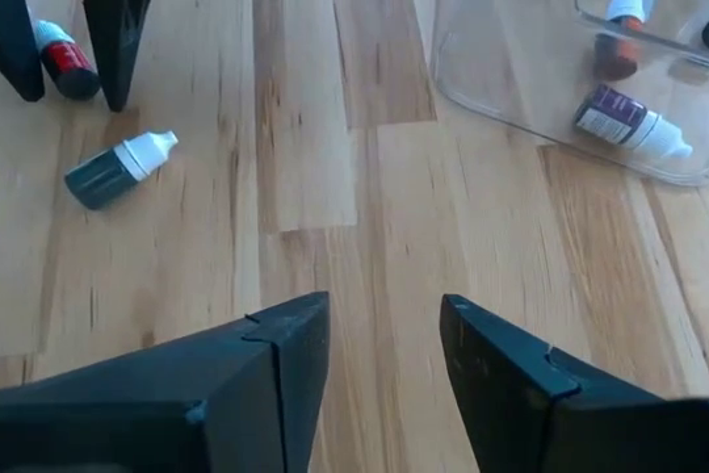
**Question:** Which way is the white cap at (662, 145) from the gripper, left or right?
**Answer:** Right

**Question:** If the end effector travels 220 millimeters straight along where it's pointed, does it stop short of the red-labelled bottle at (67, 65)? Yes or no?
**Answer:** No

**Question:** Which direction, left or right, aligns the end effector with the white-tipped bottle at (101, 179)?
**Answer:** Left

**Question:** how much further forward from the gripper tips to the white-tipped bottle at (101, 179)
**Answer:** 8.2 centimeters

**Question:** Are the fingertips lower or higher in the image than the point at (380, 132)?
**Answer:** Lower

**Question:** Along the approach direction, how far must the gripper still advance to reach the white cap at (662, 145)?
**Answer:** 9.4 centimeters

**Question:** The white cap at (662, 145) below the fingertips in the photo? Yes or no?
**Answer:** No

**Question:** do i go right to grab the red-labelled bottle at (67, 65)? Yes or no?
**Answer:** No

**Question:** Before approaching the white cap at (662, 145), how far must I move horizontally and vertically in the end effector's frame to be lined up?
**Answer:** Right: 12.7 centimeters; up: 2.9 centimeters

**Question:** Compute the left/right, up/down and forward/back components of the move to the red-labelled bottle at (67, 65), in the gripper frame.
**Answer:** Left: 14.3 centimeters; up: 6.2 centimeters; forward: 11.8 centimeters

